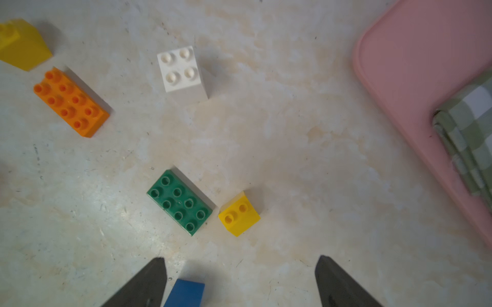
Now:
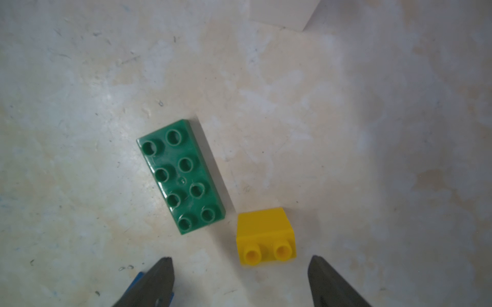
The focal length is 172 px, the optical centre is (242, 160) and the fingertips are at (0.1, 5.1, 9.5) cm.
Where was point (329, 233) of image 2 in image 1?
[278, 191]
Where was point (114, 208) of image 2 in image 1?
[147, 242]
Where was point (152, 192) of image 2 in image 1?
[165, 220]
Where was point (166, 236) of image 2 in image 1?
[184, 245]
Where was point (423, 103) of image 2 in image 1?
[286, 99]
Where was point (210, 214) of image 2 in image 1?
[201, 213]
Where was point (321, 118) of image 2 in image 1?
[239, 133]
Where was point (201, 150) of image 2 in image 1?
[183, 181]
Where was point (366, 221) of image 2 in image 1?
[294, 173]
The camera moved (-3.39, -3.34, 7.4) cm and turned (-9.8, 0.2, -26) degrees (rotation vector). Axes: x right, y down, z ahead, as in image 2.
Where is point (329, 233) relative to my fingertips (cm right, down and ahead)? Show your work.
In image 1: (278, 191)
Lens distortion: small
With the camera's turn undone = (278, 191) rotated by (9.8, -0.2, 26) degrees = (266, 174)
Disparity in x = 266 − 329 = -63 px
Pixels from centre = 266 − 242 = 24 px
Depth = (focal length × move right − pixels from centre × move ahead) ÷ disparity = (172 × (-3.39) − 24 × 7.4) ÷ (-63) = (-583.08 − 177.6) ÷ (-63) = -760.68 ÷ (-63) = 12.1 cm
Right of the camera ≈ 6.1 cm
Down from the camera ≈ 4.8 cm
From the fingertips = (right, down, depth) − fingertips = (6.1, 4.8, 12.1) − (0.1, 5.1, 9.5) = (6.0, -0.3, 2.6) cm
Between the fingers? no
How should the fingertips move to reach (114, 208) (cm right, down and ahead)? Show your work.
In image 1: (147, 242)
Lens distortion: small, but non-square pixels can throw off triangulation
Depth by eye ≈ 12.2 cm
Right of the camera ≈ -9.1 cm
Down from the camera ≈ 3.2 cm
From the fingertips = (right, down, depth) − fingertips = (-9.1, 3.2, 12.2) − (0.1, 5.1, 9.5) = (-9.2, -1.9, 2.7) cm
Between the fingers? no
